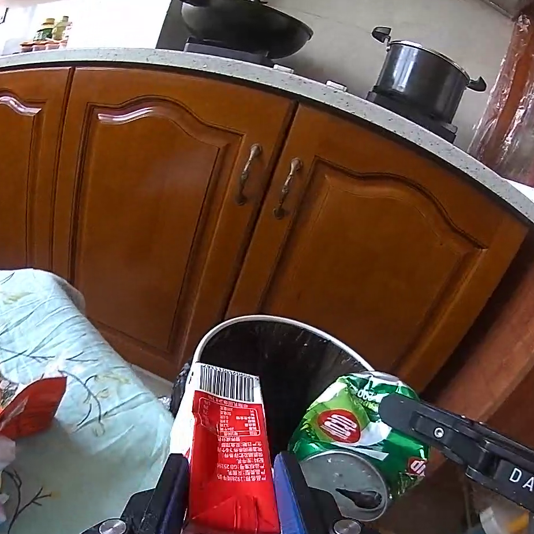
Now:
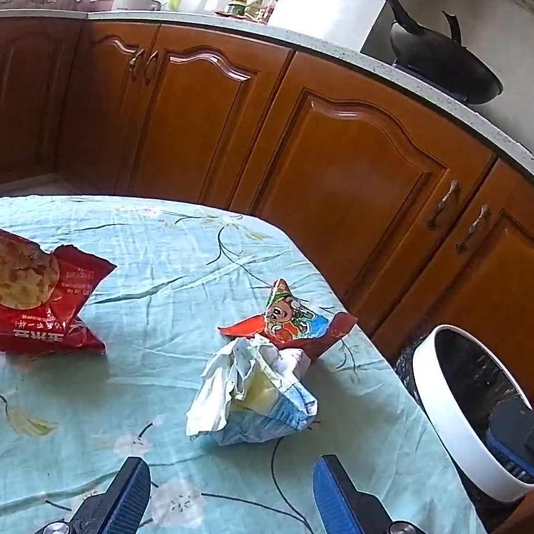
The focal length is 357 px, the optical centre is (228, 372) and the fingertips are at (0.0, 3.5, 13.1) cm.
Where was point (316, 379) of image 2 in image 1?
[51, 446]
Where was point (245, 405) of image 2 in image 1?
out of view
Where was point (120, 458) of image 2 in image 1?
out of view
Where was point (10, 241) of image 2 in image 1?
out of view
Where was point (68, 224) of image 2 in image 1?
out of view
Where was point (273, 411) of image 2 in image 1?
out of view
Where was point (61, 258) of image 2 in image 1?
out of view
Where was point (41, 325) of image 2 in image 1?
out of view
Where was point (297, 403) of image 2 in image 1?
out of view
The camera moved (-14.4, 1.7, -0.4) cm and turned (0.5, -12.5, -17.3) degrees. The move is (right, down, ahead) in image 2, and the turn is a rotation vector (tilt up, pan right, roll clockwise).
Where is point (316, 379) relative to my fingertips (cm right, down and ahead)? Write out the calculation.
Same point in image 1: (51, 446)
Lens distortion: too large to triangulate
Depth ≈ 24.5 cm
Right of the camera ≈ 6.2 cm
Down from the camera ≈ 0.5 cm
Offset = (right, down, depth) − fingertips = (6.2, 0.5, 24.5) − (0.0, 3.5, 13.1) = (6.2, -3.0, 11.4) cm
Would the fingertips close on that exact spot? no
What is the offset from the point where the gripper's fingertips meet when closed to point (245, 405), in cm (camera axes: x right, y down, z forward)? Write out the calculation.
Same point in image 1: out of view, so can't triangulate
Depth ≈ 17.1 cm
Right of the camera = (x − centre x) × depth / focal length = (245 − 228) × 17.1 / 357 = 0.8 cm
Down from the camera = (y − centre y) × depth / focal length = (405 − 372) × 17.1 / 357 = 1.6 cm
Offset = (right, down, depth) − fingertips = (0.8, 1.6, 17.1) − (0.0, 3.5, 13.1) = (0.8, -1.9, 4.0) cm
Would the fingertips close on that exact spot? no
